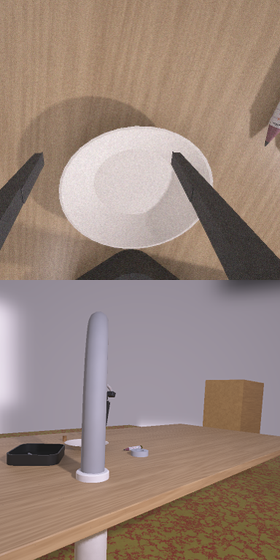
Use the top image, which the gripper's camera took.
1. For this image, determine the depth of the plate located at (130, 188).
The camera is 11 in from the plate located at (130, 188).
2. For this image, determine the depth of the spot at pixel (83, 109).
The camera is 9 in from the spot at pixel (83, 109).
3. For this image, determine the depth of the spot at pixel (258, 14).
The camera is 8 in from the spot at pixel (258, 14).
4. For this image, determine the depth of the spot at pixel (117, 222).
The camera is 12 in from the spot at pixel (117, 222).
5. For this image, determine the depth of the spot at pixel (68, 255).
The camera is 13 in from the spot at pixel (68, 255).
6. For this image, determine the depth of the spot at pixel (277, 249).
The camera is 15 in from the spot at pixel (277, 249).
